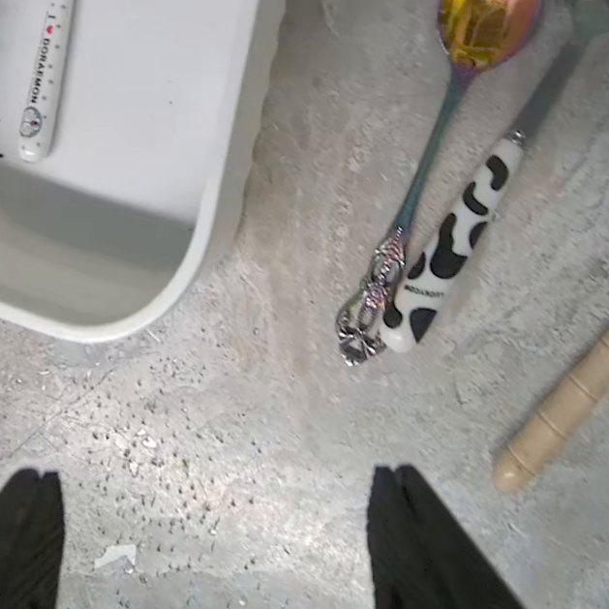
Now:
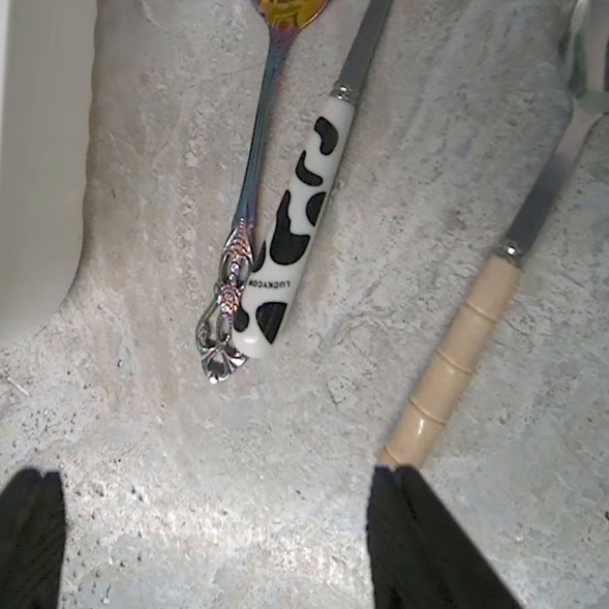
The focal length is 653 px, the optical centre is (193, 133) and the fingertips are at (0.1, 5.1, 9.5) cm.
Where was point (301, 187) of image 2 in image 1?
[467, 213]
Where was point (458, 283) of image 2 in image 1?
[593, 323]
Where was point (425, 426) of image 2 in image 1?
[550, 436]
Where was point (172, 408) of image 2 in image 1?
[302, 378]
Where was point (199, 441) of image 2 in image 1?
[324, 411]
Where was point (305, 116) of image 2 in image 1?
[472, 150]
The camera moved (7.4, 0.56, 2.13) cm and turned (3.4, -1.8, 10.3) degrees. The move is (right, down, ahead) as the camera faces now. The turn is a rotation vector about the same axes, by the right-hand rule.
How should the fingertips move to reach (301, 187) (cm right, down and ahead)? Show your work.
In image 1: (467, 213)
Lens distortion: small
Corrected for the turn = (467, 213) rotated by (-3.4, 1.8, -10.3) degrees = (507, 200)
Shift in x = 507 - 301 = 206 px
Pixels from centre = 507 - 193 = 314 px
Depth = (focal length * move right - pixels from centre * move ahead) / shift = (653 * 7.4 - 314 * 2.13) / 206 = (4832.2 - 668.82) / 206 = 4163.38 / 206 = 20.2 cm
Right of the camera = (x - centre x) * depth / focal length = (301 - 193) * 20.2 / 653 = 3.3 cm
Down from the camera = (y - centre y) * depth / focal length = (187 - 133) * 20.2 / 653 = 1.7 cm
Offset = (right, down, depth) - fingertips = (3.3, 1.7, 20.2) - (0.1, 5.1, 9.5) = (3.2, -3.4, 10.7) cm
Between the fingers? no
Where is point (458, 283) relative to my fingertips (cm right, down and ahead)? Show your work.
In image 1: (593, 323)
Lens distortion: small
Corrected for the turn = (593, 323) rotated by (-3.4, 1.8, -10.3) degrees = (661, 290)
Shift in x = 661 - 458 = 203 px
Pixels from centre = 661 - 193 = 468 px
Depth = (focal length * move right - pixels from centre * move ahead) / shift = (653 * 7.4 - 468 * 2.13) / 203 = (4832.2 - 996.84) / 203 = 3835.36 / 203 = 18.9 cm
Right of the camera: about 7.7 cm
Down from the camera: about 4.1 cm
Offset = (right, down, depth) - fingertips = (7.7, 4.1, 18.9) - (0.1, 5.1, 9.5) = (7.6, -1.0, 9.4) cm
Between the fingers? no
